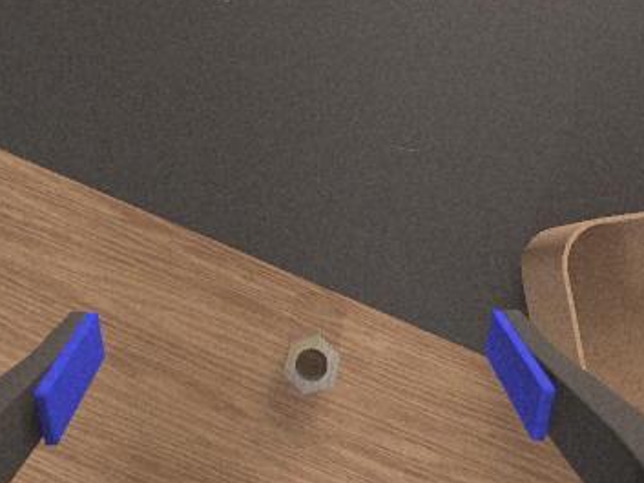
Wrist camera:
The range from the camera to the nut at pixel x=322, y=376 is 13.7 inches.
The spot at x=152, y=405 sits 13.9 inches from the camera.
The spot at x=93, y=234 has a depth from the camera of 14.1 inches.
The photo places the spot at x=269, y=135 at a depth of 14.6 inches.
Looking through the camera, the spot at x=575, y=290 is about 14.5 inches away.
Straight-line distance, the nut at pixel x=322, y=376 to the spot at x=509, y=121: 8.5 inches.
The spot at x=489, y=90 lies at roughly 15.0 inches from the camera.
